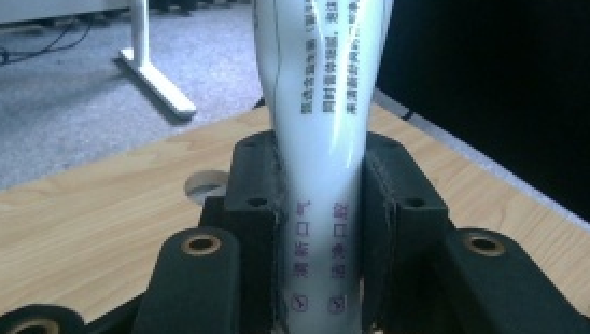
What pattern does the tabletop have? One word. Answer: Woodgrain
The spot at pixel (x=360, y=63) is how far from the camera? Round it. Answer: Maybe 9 centimeters.
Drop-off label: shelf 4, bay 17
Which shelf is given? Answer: Shelf 4
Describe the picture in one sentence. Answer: A dark gripper holds a white tube with printed Chinese text above a light wooden table, with grey carpet and a white furniture leg behind.
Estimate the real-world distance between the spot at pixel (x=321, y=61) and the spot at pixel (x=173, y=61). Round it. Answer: approx 193 centimeters
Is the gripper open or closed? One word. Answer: Closed
